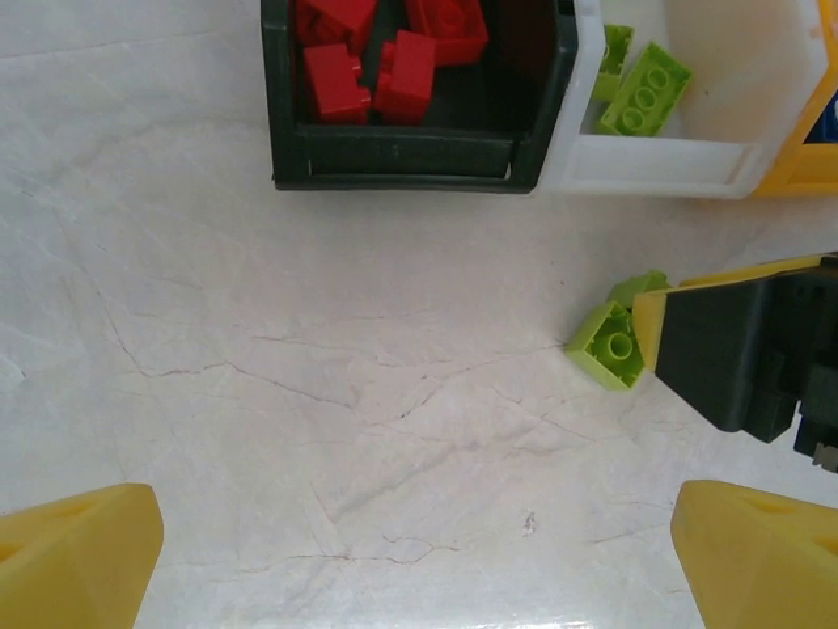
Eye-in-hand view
| gripper-frame up/down to the white container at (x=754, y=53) | up 3.1 inches |
| shift to point the gripper at the black bin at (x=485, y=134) | right 1.3 inches / up 1.8 inches |
| left or right from the fingertips to the white container | right |
| end effector lateral offset to the lime green lego at (x=652, y=88) | right 5.3 inches |
| in-hand camera vertical offset from the tool axis to the lime green lego at (x=652, y=88) | up 2.4 inches |
| the white container forward offset from fingertips along the approach axis | 8.5 inches |
